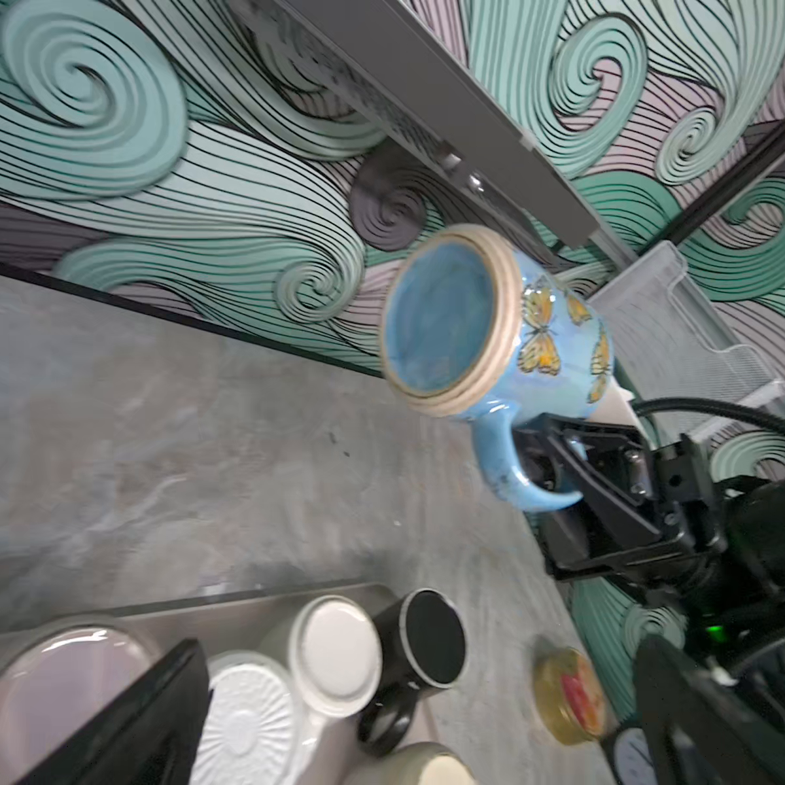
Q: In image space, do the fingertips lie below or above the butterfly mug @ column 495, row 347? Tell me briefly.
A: The fingertips appear below the butterfly mug @ column 495, row 347 in the image.
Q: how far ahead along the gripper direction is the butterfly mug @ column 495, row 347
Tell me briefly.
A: About 11.6 centimeters along the axis.
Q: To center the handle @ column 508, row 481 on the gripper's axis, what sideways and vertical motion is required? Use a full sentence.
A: Move the gripper 4.4 centimeters to the right and 3.4 centimeters down.
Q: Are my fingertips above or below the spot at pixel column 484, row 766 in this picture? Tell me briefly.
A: In the picture, the fingertips are above the spot at pixel column 484, row 766.
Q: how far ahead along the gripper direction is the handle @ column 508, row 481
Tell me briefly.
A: About 10.6 centimeters along the axis.
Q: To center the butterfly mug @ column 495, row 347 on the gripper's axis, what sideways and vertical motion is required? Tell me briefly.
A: Roughly 3.5 centimeters to the right and 2.4 centimeters up.
